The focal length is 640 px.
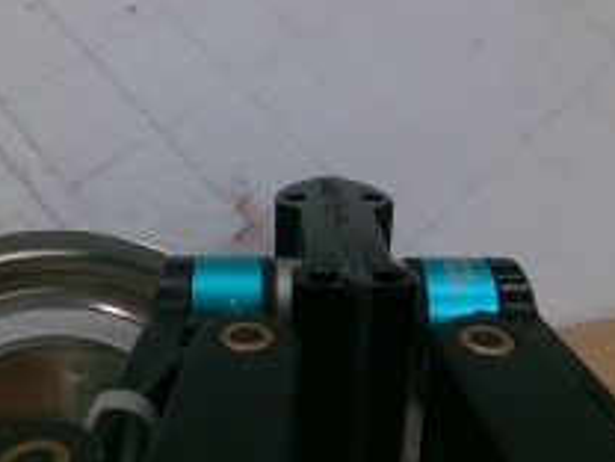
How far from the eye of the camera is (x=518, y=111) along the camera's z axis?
0.14m

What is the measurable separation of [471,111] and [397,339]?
75mm

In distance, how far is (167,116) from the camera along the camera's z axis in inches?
4.83

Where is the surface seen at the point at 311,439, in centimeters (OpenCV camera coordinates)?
(0.0, 2.5, 7.8)

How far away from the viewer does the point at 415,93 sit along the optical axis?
5.32 inches

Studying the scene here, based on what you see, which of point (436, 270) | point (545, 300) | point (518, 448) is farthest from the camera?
point (545, 300)

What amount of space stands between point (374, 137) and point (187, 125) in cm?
3.7

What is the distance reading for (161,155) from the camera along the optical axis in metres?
0.12

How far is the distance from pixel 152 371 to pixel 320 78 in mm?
82

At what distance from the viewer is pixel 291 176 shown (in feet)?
0.40

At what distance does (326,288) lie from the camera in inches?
2.92

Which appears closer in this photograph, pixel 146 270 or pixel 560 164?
pixel 146 270

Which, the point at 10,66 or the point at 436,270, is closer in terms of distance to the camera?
the point at 436,270

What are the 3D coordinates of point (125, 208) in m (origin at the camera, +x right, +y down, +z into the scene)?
(-0.033, -0.004, 0.113)

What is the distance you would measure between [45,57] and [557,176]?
10.5cm

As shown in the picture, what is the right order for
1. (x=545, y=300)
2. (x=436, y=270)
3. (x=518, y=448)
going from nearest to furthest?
(x=518, y=448) → (x=436, y=270) → (x=545, y=300)

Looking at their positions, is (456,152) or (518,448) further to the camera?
(456,152)

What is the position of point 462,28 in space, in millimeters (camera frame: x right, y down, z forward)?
(35, -46, 146)

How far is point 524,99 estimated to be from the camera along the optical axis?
5.49 inches

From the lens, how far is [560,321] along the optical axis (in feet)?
0.39

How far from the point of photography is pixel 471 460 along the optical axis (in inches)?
2.42

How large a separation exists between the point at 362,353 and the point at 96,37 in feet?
0.30

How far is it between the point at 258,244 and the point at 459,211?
3.9 centimetres
